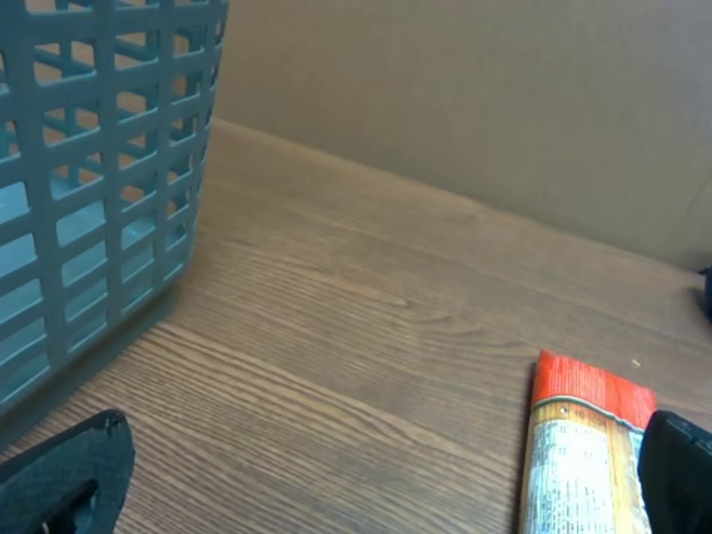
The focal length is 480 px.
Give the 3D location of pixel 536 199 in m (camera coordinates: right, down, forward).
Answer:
(0.228, -0.085, 0.598)

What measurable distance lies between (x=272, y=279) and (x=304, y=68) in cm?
35.9

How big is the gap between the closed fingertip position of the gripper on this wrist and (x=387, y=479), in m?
0.20

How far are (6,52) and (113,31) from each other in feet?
0.14

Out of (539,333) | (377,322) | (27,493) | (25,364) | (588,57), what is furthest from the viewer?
(588,57)

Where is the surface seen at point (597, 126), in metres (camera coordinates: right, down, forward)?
(0.274, -0.159, 0.533)

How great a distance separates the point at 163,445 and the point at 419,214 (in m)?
0.37

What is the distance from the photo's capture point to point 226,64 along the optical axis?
2.222 feet

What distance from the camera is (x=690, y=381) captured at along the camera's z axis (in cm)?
38.7

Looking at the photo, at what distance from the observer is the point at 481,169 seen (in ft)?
1.99

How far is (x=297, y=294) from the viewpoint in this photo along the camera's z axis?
1.285 ft

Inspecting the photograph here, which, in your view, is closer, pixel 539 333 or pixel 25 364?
pixel 25 364

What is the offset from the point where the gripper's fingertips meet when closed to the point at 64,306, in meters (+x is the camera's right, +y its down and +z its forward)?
(-0.136, -0.016, 0.129)

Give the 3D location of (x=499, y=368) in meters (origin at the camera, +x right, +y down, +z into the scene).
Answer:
(0.109, 0.077, 0.361)

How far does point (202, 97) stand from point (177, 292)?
161 millimetres

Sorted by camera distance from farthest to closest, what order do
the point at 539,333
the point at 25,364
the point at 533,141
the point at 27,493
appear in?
the point at 533,141, the point at 539,333, the point at 25,364, the point at 27,493

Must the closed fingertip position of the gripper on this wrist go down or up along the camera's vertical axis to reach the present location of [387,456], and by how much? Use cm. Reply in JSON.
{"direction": "down", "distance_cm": 7.7}

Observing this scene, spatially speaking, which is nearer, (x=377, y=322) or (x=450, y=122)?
(x=377, y=322)

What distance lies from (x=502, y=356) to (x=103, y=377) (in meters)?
0.28

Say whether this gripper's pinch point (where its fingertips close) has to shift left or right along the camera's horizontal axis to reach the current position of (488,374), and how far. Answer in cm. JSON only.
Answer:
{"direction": "right", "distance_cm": 9.6}

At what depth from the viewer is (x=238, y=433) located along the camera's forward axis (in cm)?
27.9

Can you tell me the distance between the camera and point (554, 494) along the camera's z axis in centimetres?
24.6

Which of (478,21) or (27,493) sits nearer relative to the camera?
(27,493)

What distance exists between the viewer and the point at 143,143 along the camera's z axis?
0.24 meters

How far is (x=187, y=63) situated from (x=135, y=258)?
0.389 feet

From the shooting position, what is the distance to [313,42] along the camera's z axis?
617mm

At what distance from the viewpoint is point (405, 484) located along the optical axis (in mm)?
270
